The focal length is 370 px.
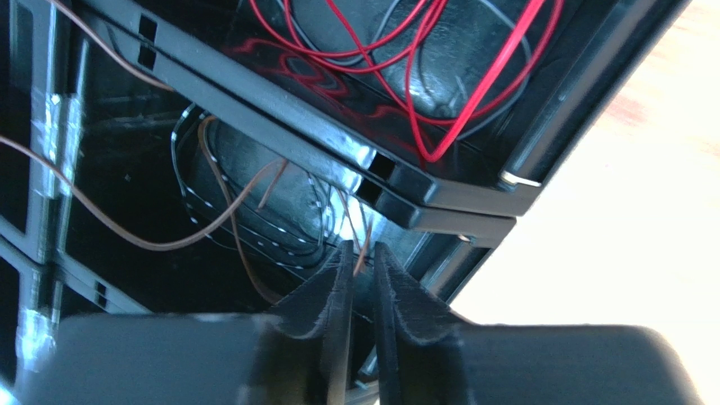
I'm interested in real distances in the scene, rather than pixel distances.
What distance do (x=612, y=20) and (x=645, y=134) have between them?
66mm

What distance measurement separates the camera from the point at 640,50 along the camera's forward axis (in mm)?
121

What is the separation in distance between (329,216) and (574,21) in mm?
146

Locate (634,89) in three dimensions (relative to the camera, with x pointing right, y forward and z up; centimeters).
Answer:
(11.4, 15.2, 4.9)

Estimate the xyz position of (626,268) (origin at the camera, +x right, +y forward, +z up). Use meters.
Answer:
(0.128, 0.176, -0.030)

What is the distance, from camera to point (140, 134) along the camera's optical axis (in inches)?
6.80

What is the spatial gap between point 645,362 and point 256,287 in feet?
0.67

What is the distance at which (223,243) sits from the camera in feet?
0.74

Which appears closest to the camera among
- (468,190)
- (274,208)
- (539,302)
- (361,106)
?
(468,190)

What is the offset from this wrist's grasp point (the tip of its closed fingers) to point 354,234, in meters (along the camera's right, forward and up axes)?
(-0.005, 0.059, 0.003)

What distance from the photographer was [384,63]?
17.1 centimetres

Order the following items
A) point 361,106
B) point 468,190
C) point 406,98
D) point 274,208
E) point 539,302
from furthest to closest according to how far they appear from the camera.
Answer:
point 274,208, point 539,302, point 406,98, point 361,106, point 468,190

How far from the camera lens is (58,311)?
19.0 centimetres

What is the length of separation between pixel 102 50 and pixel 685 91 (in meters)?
0.23

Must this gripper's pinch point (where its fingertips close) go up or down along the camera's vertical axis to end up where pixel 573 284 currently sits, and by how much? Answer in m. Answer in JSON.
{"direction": "down", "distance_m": 0.021}

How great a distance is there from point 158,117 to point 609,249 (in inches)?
9.03

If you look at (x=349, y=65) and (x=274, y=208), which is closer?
(x=349, y=65)

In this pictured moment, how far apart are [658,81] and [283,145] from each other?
6.08 inches

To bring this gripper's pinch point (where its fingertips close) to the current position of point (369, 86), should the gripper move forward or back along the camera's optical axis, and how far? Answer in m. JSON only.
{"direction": "forward", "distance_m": 0.027}

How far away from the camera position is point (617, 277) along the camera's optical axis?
0.18 m

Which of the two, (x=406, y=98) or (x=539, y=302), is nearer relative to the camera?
(x=406, y=98)

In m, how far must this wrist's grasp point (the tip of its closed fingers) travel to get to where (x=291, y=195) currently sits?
0.08

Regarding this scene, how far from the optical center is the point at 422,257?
0.557ft

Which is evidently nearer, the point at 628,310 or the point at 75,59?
the point at 75,59

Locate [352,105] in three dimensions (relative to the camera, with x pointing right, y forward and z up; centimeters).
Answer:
(-0.4, 13.2, 3.6)

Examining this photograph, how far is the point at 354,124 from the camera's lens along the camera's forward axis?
114 mm

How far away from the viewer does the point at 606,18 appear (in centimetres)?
11.5
